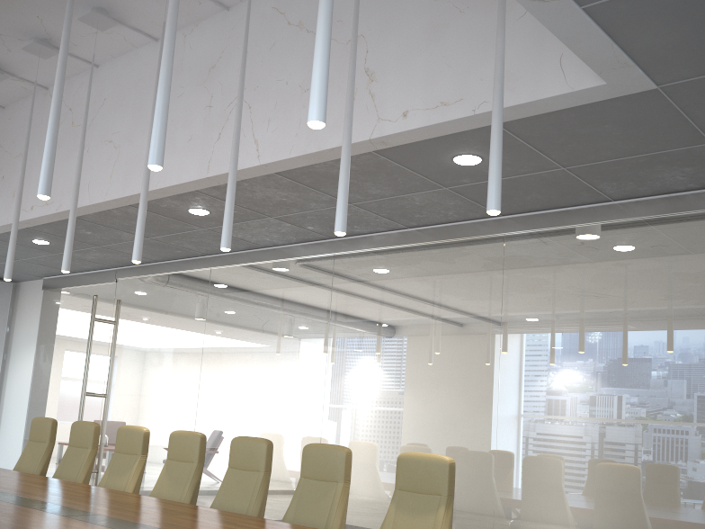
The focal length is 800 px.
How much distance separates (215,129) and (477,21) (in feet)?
8.16

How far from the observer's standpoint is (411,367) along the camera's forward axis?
755 cm

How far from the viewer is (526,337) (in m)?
6.87

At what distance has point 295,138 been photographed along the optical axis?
6.01 meters

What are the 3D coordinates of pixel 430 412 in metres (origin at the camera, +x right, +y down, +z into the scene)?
(0.71, 1.36, 7.32)

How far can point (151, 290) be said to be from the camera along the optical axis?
10.4m

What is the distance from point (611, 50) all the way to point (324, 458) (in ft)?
10.8

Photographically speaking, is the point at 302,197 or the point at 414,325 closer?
the point at 302,197

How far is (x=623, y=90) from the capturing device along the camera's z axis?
4.56 metres

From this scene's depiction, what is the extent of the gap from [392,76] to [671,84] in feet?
5.95

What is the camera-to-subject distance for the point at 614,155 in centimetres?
558

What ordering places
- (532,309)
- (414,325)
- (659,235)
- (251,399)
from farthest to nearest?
(251,399) > (414,325) > (532,309) > (659,235)

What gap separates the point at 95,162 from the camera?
779 cm

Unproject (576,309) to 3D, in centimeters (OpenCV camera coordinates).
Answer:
(184, 37, 664)

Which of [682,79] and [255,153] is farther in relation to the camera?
[255,153]

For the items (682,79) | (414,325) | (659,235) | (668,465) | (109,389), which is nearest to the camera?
(682,79)

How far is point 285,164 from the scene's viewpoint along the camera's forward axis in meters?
6.15

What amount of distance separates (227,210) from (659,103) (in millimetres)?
2726

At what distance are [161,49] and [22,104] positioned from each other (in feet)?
12.0

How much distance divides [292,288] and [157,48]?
2.88 m

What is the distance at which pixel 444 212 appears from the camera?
7232 millimetres

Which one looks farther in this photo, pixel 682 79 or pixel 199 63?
pixel 199 63

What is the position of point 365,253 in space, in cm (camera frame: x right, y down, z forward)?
(13, -11, 820)
